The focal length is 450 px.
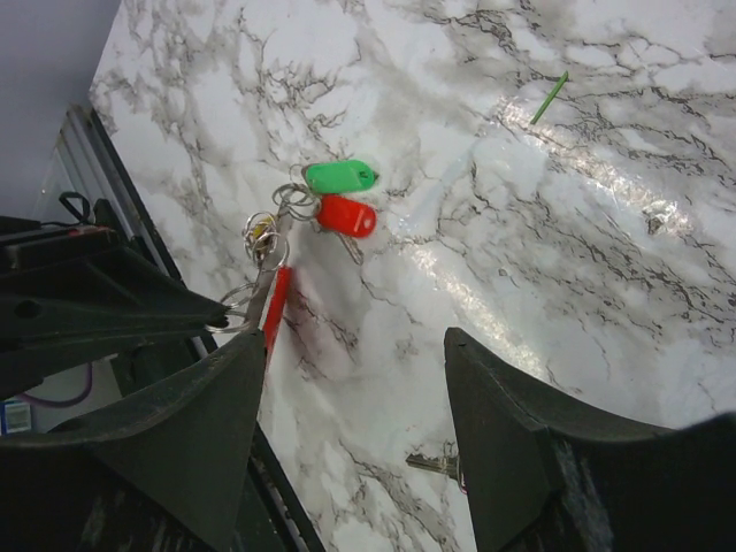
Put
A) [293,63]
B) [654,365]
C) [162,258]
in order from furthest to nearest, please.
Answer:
[162,258]
[293,63]
[654,365]

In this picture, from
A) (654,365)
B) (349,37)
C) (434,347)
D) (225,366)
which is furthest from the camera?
(349,37)

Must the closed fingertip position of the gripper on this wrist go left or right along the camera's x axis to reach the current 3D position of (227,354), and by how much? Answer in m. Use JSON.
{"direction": "left", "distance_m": 0.031}

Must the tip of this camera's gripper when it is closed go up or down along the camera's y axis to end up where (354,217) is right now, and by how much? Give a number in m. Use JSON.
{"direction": "up", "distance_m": 0.056}

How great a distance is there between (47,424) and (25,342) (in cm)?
53.6

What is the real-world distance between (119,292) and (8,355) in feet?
0.164

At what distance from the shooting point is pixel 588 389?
205mm

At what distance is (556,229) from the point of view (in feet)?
0.712

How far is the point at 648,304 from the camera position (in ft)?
0.630

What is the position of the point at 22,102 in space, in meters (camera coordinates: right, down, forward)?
(-0.458, -0.231, 0.587)

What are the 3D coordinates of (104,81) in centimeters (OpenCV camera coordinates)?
(-33.3, -24.6, 55.7)

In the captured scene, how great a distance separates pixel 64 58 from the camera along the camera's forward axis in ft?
1.878

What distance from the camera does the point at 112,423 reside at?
0.073 m

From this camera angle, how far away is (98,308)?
0.205 meters

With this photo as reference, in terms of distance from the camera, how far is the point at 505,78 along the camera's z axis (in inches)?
9.31

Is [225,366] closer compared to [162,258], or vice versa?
[225,366]

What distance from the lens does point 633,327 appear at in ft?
0.640

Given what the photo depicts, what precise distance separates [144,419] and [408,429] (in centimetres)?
20.5

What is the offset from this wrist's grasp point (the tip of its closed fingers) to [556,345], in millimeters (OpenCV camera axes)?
(94, 12, 65)

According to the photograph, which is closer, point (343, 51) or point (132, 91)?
point (343, 51)

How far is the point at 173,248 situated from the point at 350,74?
24.6 cm

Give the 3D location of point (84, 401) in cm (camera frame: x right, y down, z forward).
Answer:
(-33.7, 14.5, 52.5)

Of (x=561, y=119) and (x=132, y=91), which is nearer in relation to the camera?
(x=561, y=119)

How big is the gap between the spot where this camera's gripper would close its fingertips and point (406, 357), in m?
0.122

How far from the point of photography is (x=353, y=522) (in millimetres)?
284

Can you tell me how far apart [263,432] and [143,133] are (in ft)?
1.147

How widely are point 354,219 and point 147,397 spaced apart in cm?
19.3
